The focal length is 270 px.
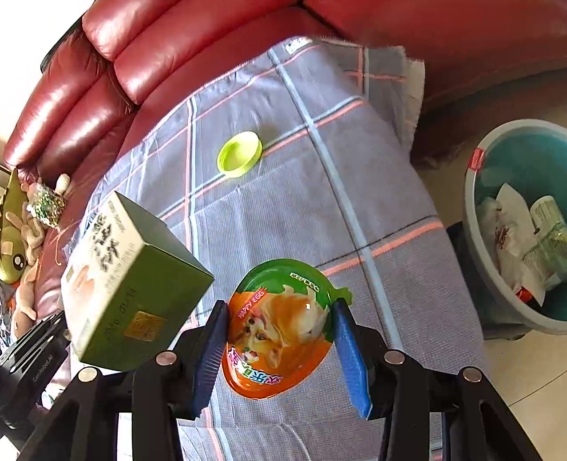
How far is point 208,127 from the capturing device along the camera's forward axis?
1.218 ft

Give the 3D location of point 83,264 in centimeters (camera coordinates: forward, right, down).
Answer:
(15.9, -14.6, 2.4)

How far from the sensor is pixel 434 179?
0.663 m

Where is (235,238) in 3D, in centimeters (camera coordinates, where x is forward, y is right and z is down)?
(26.1, -4.6, 0.7)

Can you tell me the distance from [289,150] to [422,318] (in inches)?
7.89

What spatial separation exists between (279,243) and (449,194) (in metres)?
0.605

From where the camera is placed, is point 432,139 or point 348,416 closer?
point 348,416

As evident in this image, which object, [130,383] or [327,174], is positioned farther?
[327,174]

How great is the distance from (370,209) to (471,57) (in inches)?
15.85

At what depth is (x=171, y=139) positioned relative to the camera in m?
0.418

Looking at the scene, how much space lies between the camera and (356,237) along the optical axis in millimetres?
204

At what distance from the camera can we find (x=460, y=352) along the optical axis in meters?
0.137

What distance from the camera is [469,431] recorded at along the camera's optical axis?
4.1 centimetres

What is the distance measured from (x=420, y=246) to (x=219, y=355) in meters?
0.152

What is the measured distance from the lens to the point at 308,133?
271mm

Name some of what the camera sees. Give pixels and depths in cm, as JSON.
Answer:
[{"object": "egg-shaped snack pack", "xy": [280, 325], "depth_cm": 10.3}, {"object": "lime green lid", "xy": [240, 154], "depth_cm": 30.3}, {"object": "plaid cloth", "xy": [329, 201], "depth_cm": 22.8}, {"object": "teal trash bin", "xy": [507, 290], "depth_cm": 17.1}]

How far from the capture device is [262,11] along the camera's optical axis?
65.8 cm

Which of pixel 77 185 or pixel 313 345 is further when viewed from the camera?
pixel 77 185
